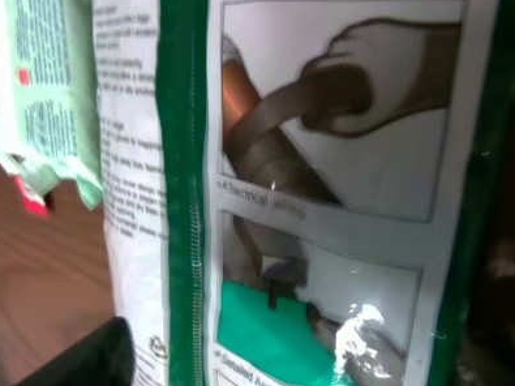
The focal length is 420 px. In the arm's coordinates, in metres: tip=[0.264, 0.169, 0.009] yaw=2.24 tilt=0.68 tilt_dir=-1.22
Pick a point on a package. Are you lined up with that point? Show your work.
Package: pixel (26, 0)
Going straight down, the gripper lands at: (286, 347)
Offset right in the image ≈ -0.108 m
Offset up in the image ≈ 0.086 m
Image right, in the arm's axes = (cos(yaw), sin(yaw)) = (cos(2.24), sin(2.24)) = (-0.620, 0.784)
Image up, in the arm's axes = (-sin(yaw), cos(yaw)) = (-0.784, -0.620)
Move = offset right * image right + offset up * image up = -0.108 * (-0.620, 0.784) + 0.086 * (-0.784, -0.620) = (0.000, -0.138) m
Goal = tip + move = (0.264, 0.169) + (0.000, -0.138) = (0.264, 0.031) m
Length of the move = sqrt(0.000^2 + (-0.138)^2) = 0.138 m
Lined up (within 0.02 m)? 0.138 >= 0.02, so no
